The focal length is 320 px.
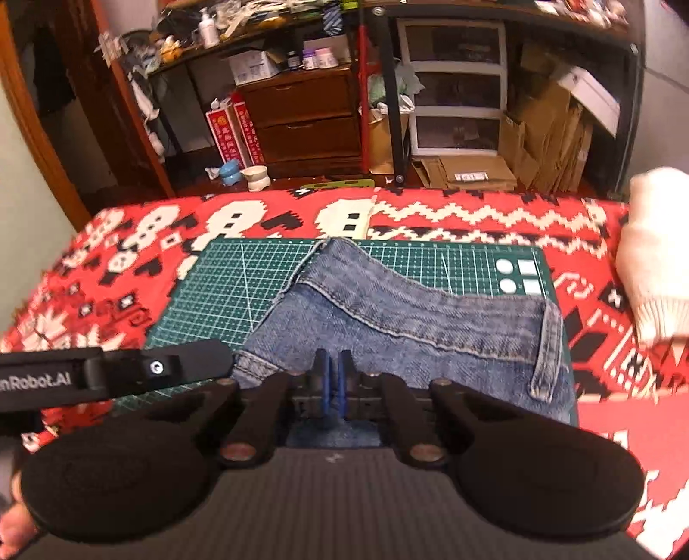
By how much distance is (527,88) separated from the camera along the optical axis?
0.95m

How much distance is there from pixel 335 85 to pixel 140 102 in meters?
0.92

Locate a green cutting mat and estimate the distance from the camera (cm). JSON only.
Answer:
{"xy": [241, 280], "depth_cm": 25.5}

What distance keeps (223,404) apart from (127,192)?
2338 mm

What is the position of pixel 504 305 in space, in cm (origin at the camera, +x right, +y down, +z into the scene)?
(9.6, 1.4, 16.0)

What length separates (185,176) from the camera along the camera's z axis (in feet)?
5.43

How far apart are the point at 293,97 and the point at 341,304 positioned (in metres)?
1.25

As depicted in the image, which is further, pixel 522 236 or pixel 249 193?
pixel 249 193

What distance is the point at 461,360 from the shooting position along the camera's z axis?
5.81 inches

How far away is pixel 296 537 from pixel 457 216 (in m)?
0.28

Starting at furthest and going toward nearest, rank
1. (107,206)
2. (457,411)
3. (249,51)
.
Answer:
1. (107,206)
2. (249,51)
3. (457,411)

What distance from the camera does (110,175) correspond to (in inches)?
78.85

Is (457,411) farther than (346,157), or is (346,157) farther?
(346,157)

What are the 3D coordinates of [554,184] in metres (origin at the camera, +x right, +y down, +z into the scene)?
(0.881, -0.381, 0.997)

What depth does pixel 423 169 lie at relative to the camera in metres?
1.23

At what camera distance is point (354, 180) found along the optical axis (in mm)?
1175

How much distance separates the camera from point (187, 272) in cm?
28.1

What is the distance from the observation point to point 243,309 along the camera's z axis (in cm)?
23.1
